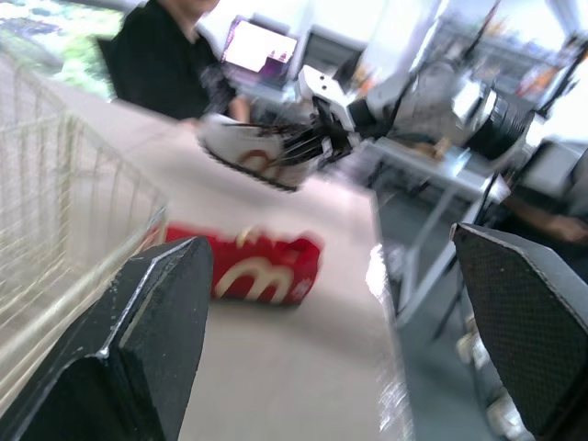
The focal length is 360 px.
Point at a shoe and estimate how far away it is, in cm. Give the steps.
Pixel: (262, 268)
Endpoints: (237, 298), (245, 231)
Apparent size = sqrt((245 - 237)^2 + (298 - 231)^2) = 67 px
Actual size ≈ 5.9 cm
Distance from the camera = focal length * actual size / apparent size = 360 * 5.9 / 67 = 31.7 cm
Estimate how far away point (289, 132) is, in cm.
45.0
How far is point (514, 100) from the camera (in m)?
0.354
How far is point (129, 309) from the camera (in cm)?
6.1
